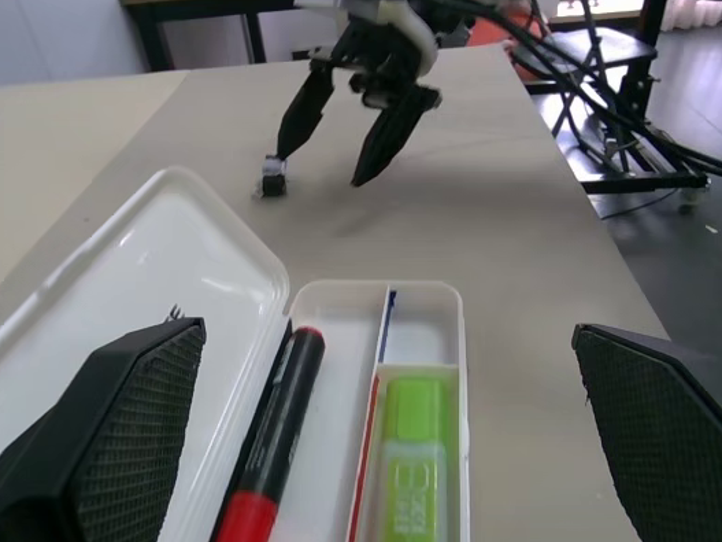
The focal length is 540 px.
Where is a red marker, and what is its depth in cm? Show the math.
Location: (250, 516)
Endpoints: (247, 459), (288, 472)
Apparent size = √((288 − 247)² + (472 − 459)²) = 43 px
True size ≈ 1.6 cm
Distance = focal length × true size ÷ apparent size = 540 × 1.6 ÷ 43 = 20.1 cm
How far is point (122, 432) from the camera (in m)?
0.068
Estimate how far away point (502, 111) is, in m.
0.485
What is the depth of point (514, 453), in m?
0.216
